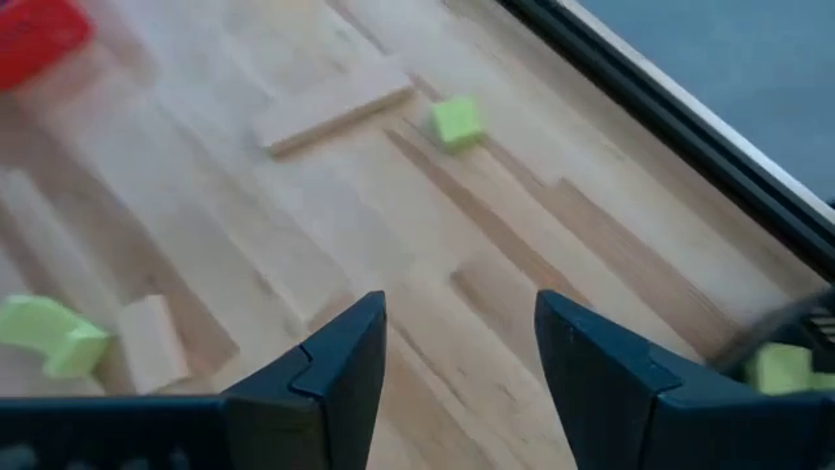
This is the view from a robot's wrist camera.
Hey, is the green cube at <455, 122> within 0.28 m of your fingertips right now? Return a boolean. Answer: true
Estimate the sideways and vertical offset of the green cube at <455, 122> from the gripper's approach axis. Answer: right by 0.011 m; up by 0.026 m
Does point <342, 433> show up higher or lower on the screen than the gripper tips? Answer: lower
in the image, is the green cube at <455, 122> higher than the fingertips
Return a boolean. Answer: true
